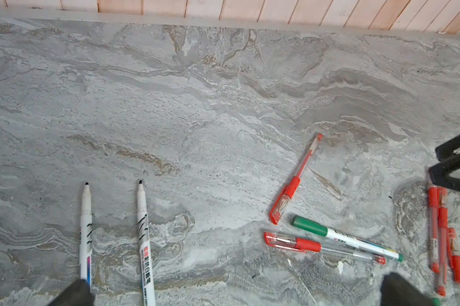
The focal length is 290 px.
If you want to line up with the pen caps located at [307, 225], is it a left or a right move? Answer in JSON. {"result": "right"}
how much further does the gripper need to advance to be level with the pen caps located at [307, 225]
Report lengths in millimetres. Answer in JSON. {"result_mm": 189}
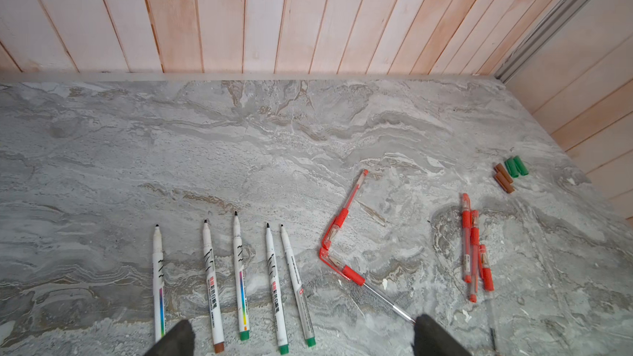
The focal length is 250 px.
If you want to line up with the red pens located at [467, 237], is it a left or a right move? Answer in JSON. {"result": "right"}
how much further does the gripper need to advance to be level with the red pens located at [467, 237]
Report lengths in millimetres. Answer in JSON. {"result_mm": 244}
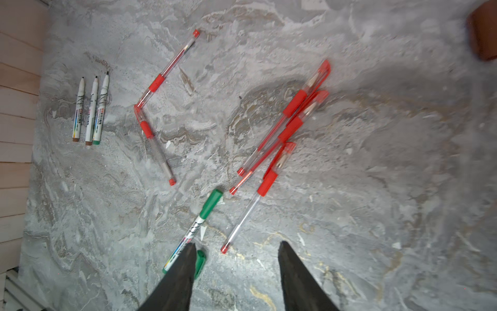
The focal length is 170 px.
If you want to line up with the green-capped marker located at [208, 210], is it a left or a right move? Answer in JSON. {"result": "left"}
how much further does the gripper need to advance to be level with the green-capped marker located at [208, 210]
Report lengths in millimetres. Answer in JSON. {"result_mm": 106}
